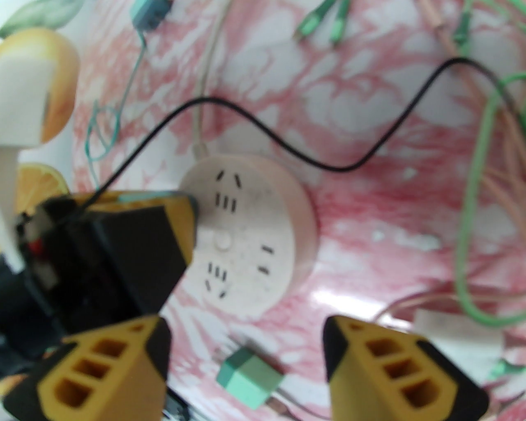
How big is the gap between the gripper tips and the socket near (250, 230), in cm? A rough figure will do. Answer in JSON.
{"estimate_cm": 7}
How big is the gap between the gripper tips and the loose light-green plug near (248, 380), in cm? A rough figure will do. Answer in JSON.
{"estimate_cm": 12}
